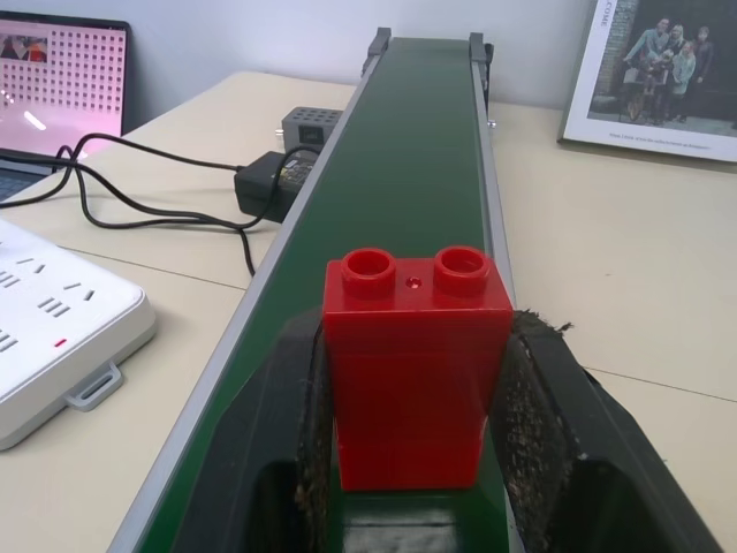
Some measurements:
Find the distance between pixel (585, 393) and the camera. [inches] Approx. 2.6 in.
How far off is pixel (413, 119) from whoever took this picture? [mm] Approx. 304 mm.
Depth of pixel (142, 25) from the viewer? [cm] Approx. 66.9 cm.
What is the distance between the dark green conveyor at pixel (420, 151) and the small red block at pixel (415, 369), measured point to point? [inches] Approx. 7.9 in.
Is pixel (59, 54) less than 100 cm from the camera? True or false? True.
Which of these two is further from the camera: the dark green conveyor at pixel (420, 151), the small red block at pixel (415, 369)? The dark green conveyor.
